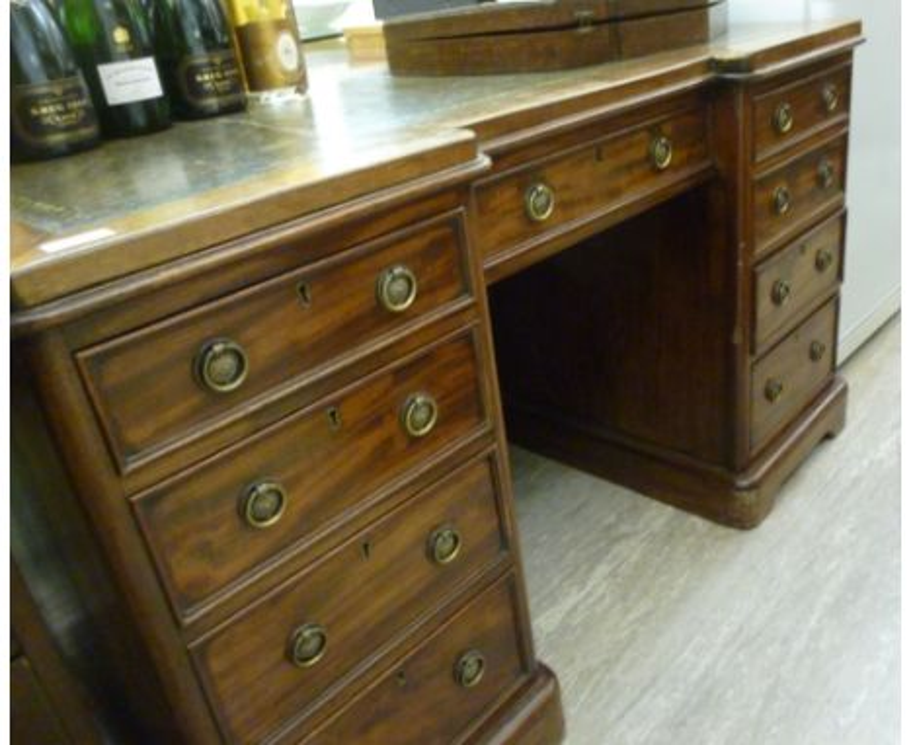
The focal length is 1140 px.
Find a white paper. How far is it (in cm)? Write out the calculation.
Location: (129, 80)
Edge pixels: (102, 82), (158, 80)
Apparent size = sqrt((158 - 102)^2 + (82 - 80)^2) = 56 px
True size ≈ 6.5 cm
Depth = focal length * true size / apparent size = 1140 * 6.5 / 56 = 132.3 cm
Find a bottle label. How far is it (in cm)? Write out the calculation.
Location: (53, 112)
Edge pixels: (10, 112), (94, 114)
Apparent size = sqrt((94 - 10)^2 + (114 - 112)^2) = 84 px
True size ≈ 9.1 cm
Depth = focal length * true size / apparent size = 1140 * 9.1 / 84 = 123.5 cm
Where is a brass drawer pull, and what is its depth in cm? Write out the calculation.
Location: (221, 365)
Edge pixels: (213, 391), (231, 340)
Apparent size = sqrt((231 - 213)^2 + (391 - 340)^2) = 54 px
True size ≈ 4.5 cm
Depth = focal length * true size / apparent size = 1140 * 4.5 / 54 = 95.0 cm
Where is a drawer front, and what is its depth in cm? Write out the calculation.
Location: (266, 338)
Edge pixels: (98, 412), (461, 252)
Apparent size = sqrt((461 - 98)^2 + (412 - 252)^2) = 397 px
True size ≈ 33.5 cm
Depth = focal length * true size / apparent size = 1140 * 33.5 / 397 = 96.2 cm
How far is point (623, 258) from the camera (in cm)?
170.9
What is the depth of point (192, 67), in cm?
138.1
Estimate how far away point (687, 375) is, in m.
1.728
